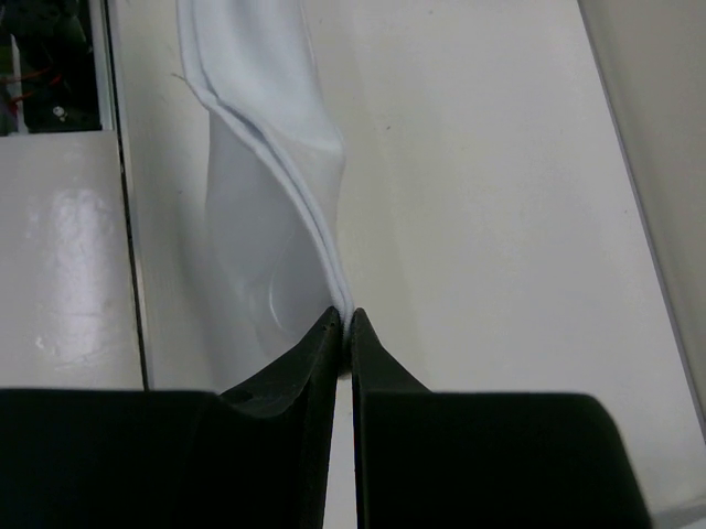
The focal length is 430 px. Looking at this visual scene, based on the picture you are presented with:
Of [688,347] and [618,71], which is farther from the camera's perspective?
[618,71]

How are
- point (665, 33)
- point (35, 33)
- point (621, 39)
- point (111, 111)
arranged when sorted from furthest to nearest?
1. point (621, 39)
2. point (665, 33)
3. point (111, 111)
4. point (35, 33)

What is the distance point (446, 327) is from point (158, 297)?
330 mm

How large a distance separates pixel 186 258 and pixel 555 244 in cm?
48.0

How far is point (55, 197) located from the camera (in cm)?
43.9

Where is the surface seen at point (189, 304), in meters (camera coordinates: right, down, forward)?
(-0.185, 0.046, 0.459)

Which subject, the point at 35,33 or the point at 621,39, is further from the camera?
the point at 621,39

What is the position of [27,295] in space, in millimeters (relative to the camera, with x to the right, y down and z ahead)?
(-326, 34, 415)

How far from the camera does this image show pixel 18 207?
428mm

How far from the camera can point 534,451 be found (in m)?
0.03

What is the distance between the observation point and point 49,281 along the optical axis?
423mm

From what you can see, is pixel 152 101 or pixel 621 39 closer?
pixel 152 101

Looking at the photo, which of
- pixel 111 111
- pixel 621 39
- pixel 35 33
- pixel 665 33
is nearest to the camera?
pixel 35 33

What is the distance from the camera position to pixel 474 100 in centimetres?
61.6

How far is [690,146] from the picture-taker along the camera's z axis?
602mm

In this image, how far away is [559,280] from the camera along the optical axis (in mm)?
594

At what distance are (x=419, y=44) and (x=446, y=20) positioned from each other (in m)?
0.07

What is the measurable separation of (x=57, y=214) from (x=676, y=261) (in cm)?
81.0

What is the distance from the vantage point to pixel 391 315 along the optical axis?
516 millimetres

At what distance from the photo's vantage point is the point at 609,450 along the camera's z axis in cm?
3.2

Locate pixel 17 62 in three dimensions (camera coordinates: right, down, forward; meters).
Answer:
(-0.365, -0.211, 0.453)

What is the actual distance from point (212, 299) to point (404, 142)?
310 mm

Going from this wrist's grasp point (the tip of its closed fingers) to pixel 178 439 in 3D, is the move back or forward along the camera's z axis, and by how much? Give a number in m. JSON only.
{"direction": "back", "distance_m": 0.118}

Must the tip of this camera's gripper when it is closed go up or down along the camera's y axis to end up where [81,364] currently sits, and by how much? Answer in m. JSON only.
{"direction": "down", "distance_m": 0.081}

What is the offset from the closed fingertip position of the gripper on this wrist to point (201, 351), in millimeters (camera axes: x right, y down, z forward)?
(-164, 75, 304)

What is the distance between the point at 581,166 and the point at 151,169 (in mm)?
590

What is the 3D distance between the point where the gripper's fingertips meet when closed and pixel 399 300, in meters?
0.38
